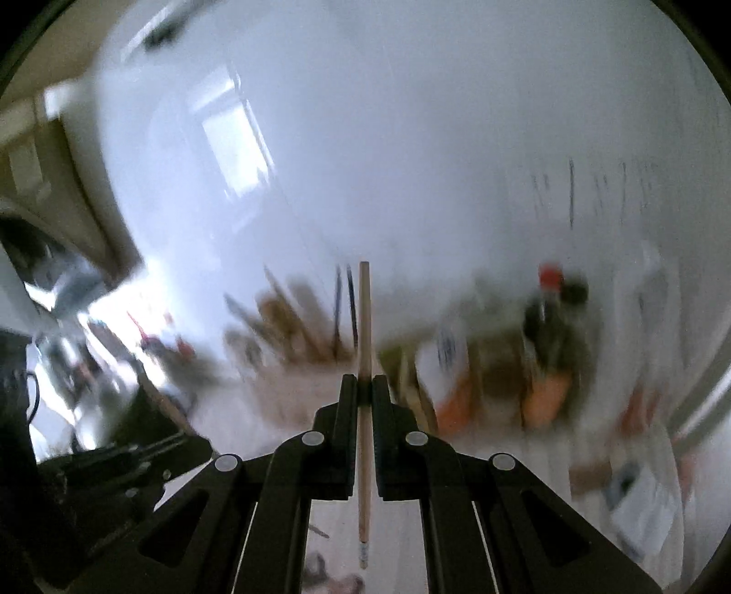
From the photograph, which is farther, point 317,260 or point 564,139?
point 317,260

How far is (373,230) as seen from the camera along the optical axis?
1.069 feet

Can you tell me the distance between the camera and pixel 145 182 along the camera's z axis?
12.23 inches

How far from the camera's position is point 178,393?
2.104 ft

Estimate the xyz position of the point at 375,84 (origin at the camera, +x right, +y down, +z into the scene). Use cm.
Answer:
(0.9, -22.1, 21.6)

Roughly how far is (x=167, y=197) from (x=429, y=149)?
0.371m

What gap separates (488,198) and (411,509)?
1.344 ft

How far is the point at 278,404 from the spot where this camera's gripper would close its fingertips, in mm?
191

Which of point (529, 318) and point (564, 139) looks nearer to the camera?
point (564, 139)

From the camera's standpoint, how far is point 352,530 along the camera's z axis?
0.313 meters

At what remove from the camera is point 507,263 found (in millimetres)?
318

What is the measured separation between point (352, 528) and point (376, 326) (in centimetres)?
30.9

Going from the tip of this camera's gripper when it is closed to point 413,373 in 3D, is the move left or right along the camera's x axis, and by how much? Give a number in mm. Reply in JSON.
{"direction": "right", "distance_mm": 56}

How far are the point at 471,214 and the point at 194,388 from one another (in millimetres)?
751

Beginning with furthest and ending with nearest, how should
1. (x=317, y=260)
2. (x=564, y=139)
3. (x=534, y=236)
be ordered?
(x=317, y=260) → (x=534, y=236) → (x=564, y=139)

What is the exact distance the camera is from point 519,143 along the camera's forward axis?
0.226 meters

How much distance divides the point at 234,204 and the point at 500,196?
32.6 centimetres

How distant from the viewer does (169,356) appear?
2.100 ft

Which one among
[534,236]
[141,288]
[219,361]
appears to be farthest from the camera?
[219,361]

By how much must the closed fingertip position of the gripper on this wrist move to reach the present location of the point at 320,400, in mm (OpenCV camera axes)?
(-47, 57, 143)

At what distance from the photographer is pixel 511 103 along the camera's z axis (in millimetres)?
201

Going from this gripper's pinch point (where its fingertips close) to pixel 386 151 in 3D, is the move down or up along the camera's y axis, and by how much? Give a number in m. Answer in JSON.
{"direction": "up", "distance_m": 0.198}

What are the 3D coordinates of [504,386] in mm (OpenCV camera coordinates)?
(170, 97, 310)

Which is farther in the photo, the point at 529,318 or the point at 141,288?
the point at 141,288

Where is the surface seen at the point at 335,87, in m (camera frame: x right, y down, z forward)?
(-0.031, -0.223, 0.223)

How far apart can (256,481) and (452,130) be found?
12.08 inches

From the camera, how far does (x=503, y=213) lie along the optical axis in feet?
0.920
